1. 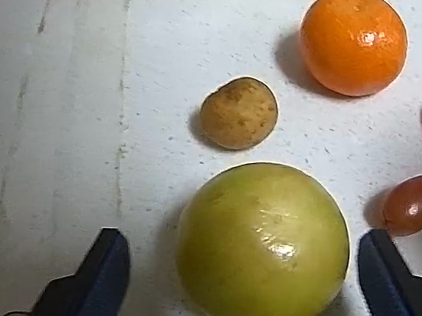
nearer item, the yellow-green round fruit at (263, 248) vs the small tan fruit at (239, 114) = The yellow-green round fruit.
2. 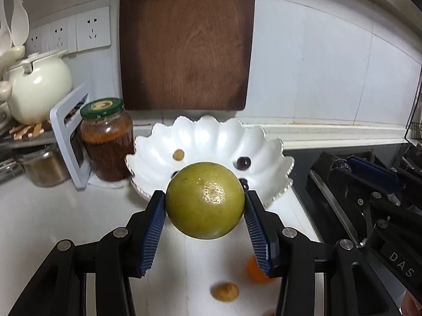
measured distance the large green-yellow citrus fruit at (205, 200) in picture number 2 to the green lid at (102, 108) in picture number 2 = 11 inches.
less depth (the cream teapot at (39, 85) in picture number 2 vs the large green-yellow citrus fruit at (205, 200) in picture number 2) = The large green-yellow citrus fruit.
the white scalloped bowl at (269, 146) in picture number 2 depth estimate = 15 inches.
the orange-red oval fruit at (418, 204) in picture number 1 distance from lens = 5 inches.
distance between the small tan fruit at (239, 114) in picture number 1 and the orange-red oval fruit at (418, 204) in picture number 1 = 3 inches.
